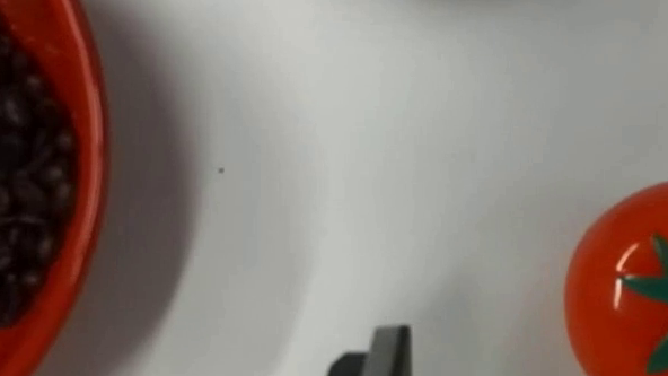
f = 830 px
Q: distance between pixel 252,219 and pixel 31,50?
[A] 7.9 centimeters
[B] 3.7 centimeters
A
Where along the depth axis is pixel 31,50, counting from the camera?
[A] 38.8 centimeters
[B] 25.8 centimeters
B
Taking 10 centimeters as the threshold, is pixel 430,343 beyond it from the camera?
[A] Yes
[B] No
A
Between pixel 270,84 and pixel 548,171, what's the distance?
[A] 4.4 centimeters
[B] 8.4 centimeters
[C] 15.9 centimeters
B
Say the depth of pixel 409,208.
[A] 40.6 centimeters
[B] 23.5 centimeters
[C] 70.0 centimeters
B
